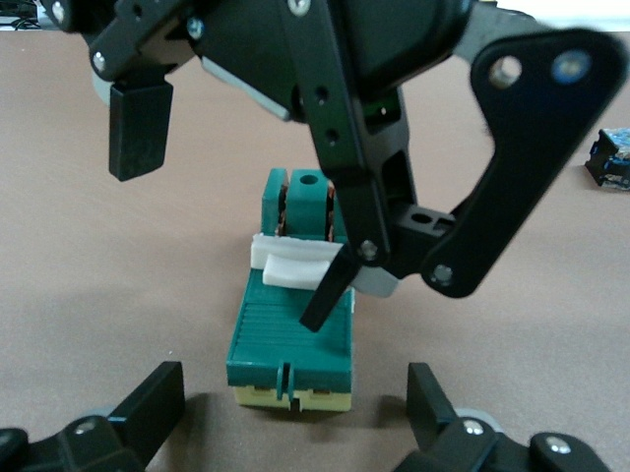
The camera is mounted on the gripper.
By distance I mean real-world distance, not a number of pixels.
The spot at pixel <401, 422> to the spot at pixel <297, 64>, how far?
roughly 12.7 cm
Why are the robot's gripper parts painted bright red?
They aren't red; the gripper parts are mostly black.
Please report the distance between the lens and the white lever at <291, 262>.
roughly 14.4 cm
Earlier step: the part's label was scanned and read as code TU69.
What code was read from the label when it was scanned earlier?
TU69
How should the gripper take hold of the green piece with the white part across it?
Grip it gently by its sides.
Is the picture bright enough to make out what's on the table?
Yes, the scene is well lit and the objects on the table are easy to make out.
